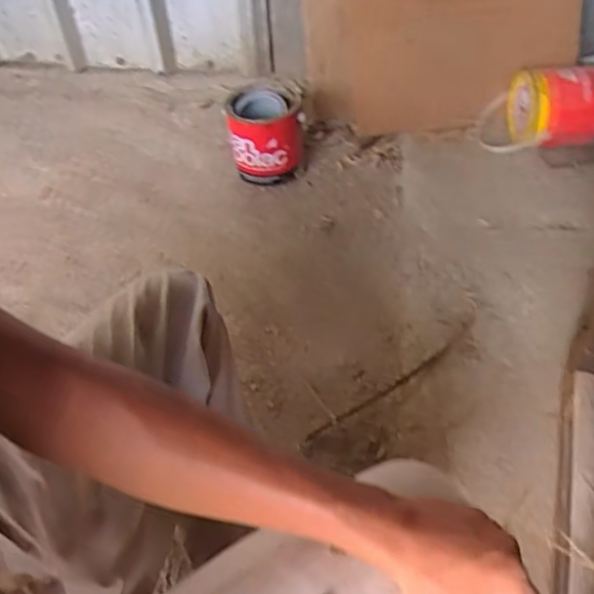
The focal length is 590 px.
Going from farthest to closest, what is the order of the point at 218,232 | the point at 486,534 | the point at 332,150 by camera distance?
the point at 332,150, the point at 218,232, the point at 486,534

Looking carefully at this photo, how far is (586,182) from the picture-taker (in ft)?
3.73

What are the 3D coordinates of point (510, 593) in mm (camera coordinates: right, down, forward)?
(141, 195, 389)

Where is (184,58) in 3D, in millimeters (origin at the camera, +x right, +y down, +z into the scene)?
(-289, -614, 1522)

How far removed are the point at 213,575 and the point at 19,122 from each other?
1357 millimetres

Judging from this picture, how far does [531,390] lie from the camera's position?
2.782 ft

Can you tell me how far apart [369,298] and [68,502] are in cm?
62.3

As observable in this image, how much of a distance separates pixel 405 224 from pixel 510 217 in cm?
19.0

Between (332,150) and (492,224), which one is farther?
(332,150)

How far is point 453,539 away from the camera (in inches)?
15.79

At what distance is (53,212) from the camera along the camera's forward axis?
3.991 feet

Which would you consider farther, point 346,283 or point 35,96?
point 35,96

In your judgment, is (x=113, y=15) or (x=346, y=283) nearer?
(x=346, y=283)

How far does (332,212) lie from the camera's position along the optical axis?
117.5 centimetres

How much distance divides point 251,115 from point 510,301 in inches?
24.61

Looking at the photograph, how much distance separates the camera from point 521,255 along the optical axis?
40.66 inches

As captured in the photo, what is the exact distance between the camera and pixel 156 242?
3.776ft

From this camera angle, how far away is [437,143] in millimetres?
1231

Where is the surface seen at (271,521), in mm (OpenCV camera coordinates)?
(-17, 153, 402)

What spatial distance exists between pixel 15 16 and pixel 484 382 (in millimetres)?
1443

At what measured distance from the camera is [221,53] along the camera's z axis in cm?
150.5

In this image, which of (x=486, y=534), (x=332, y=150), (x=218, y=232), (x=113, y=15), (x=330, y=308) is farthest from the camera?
(x=113, y=15)

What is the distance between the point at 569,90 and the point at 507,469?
753 millimetres
